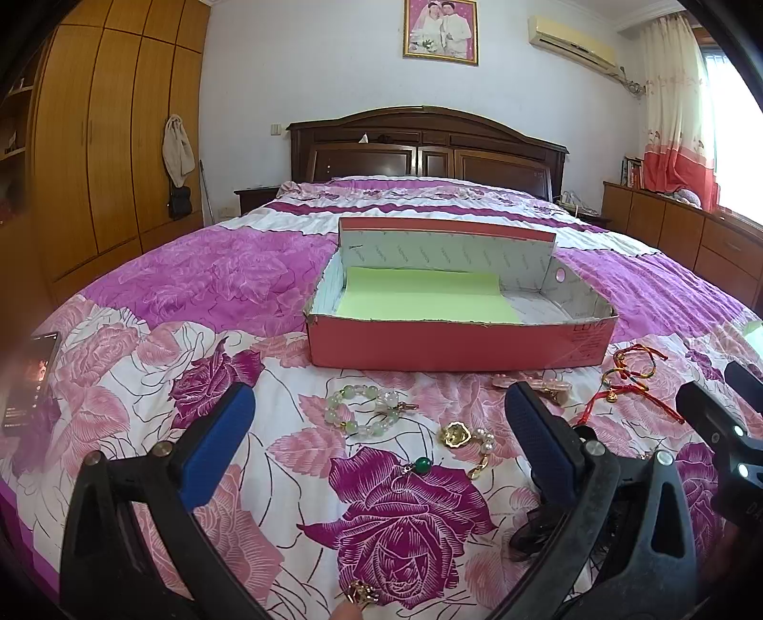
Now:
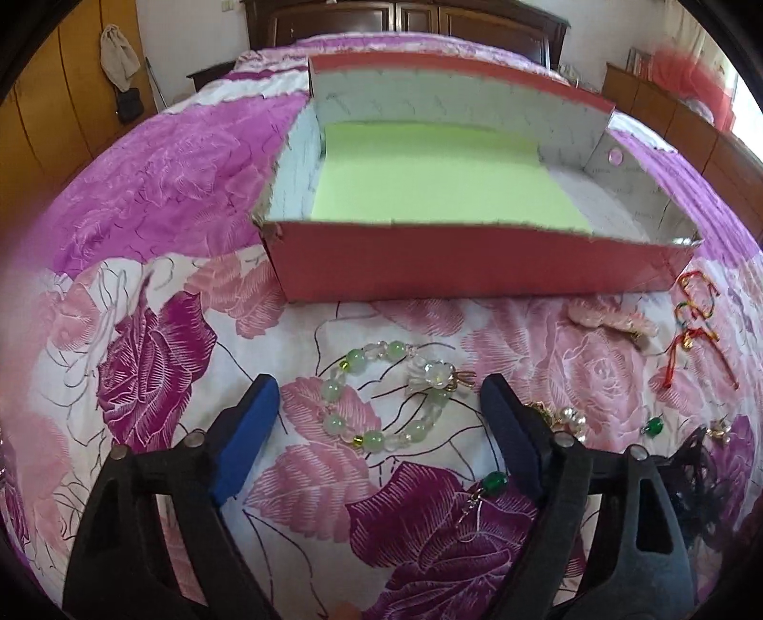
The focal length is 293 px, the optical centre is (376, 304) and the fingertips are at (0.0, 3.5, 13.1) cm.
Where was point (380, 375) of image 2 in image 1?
[362, 402]
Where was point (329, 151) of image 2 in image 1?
[349, 285]
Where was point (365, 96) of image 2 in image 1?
[374, 249]
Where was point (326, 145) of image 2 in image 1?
[347, 280]
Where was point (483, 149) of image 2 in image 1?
[455, 285]
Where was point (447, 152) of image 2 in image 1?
[428, 289]
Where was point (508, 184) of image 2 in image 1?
[468, 309]
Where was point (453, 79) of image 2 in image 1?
[432, 237]
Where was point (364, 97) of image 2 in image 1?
[373, 249]
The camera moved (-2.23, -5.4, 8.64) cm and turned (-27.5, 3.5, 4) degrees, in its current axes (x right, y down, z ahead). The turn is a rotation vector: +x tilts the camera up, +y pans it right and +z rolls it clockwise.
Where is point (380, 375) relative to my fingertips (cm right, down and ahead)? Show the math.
Match in image 1: (362, 402)
Lens distortion: small
Without the rotation = (362, 402) rotated by (27.5, -3.5, -4) degrees = (346, 259)
Shift in y = 259 - 375 = -116 px
Pixels from centre = 259 - 304 = -45 px
Depth = (focal length × move down - pixels from centre × move ahead) / shift = (293 × (-5.4) - (-45) × 8.64) / (-116) = (-1582.2 - (-388.8)) / (-116) = -1193.4 / (-116) = 10.3 cm
Right of the camera = (x - centre x) × depth / focal length = (380 - 376) × 10.3 / 293 = 0.1 cm
Down from the camera = (y - centre y) × depth / focal length = (375 - 304) × 10.3 / 293 = 2.5 cm
Offset = (right, down, depth) - fingertips = (0.1, 2.5, 10.3) - (0.0, 3.5, 13.1) = (0.1, -1.0, -2.8) cm
Between the fingers? maybe
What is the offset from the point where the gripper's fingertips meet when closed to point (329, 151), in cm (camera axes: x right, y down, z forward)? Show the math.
Match in image 1: (349, 285)
Lens distortion: too large to triangulate
Estimated depth ≈ 21.2 cm
Right of the camera ≈ -3.8 cm
Down from the camera ≈ -12.4 cm
Offset = (right, down, depth) - fingertips = (-3.8, -12.4, 21.2) - (0.0, 3.5, 13.1) = (-3.8, -15.9, 8.1) cm
Between the fingers? no
